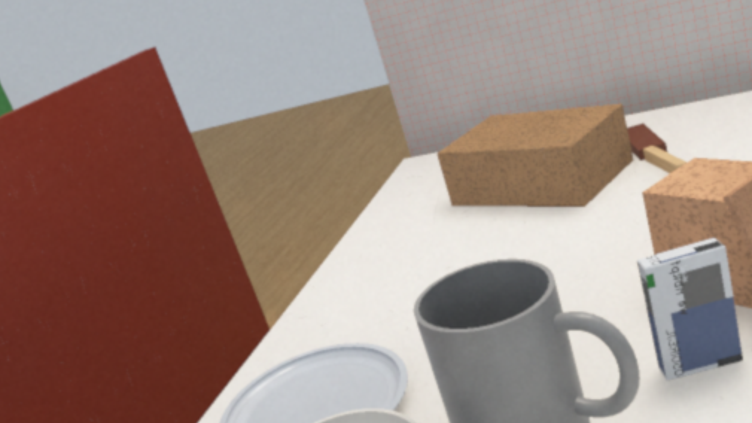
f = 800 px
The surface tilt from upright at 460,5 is 0 deg.
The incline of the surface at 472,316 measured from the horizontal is 90 deg.
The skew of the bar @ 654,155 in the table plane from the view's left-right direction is 81 deg.
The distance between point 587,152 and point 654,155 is 0.077 m.
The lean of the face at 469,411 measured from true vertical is 0 deg.
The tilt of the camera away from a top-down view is 71 deg.
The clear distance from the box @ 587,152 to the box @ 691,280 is 0.266 m.
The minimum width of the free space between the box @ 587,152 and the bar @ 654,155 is 0.012 m.
